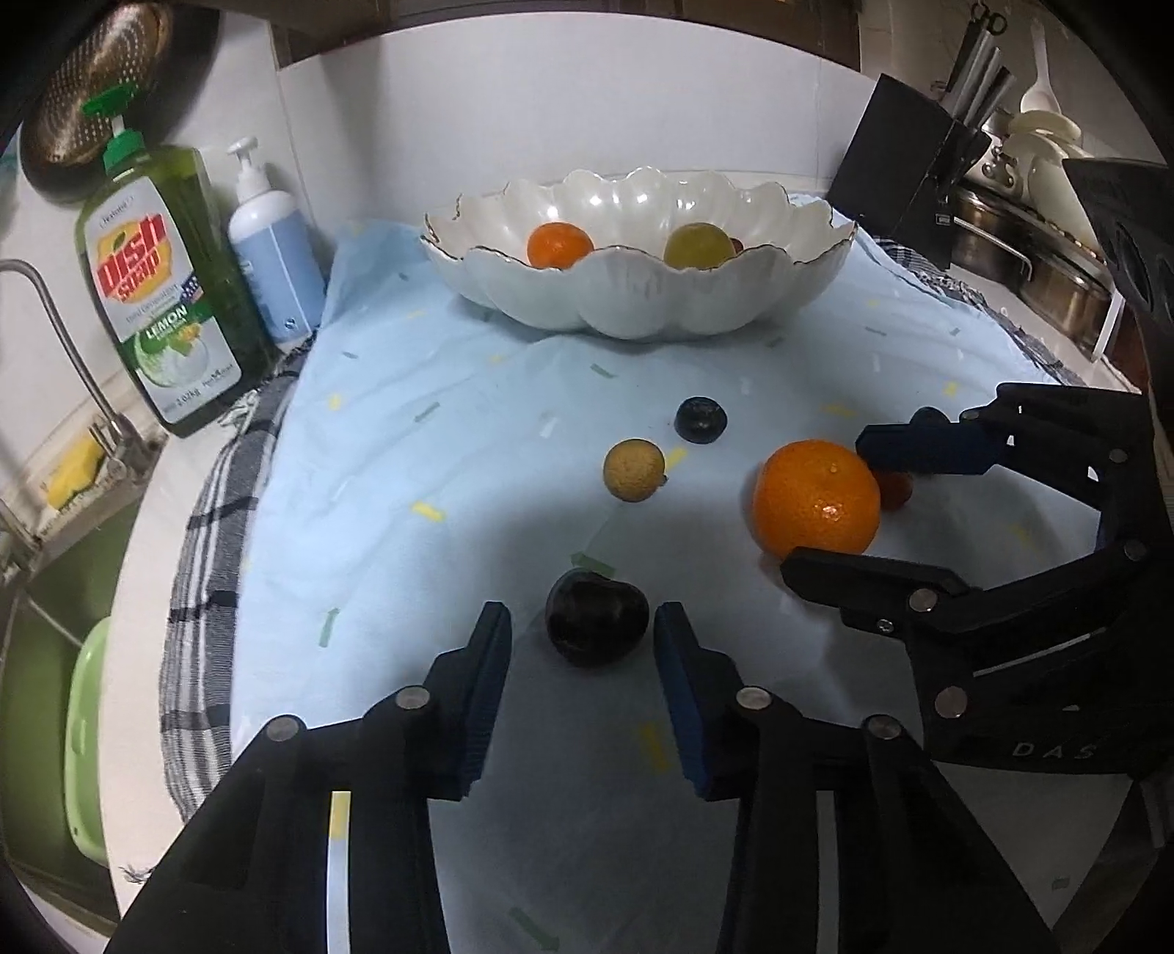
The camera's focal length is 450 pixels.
Which vertical line of a 3x3 composition grid lies closer to the orange located at 817,494: right or left?
Answer: right
Viewed from the camera, which direction does the dark fruit located at 596,617 move if it trades places with the orange located at 817,494: left or right?
Answer: right
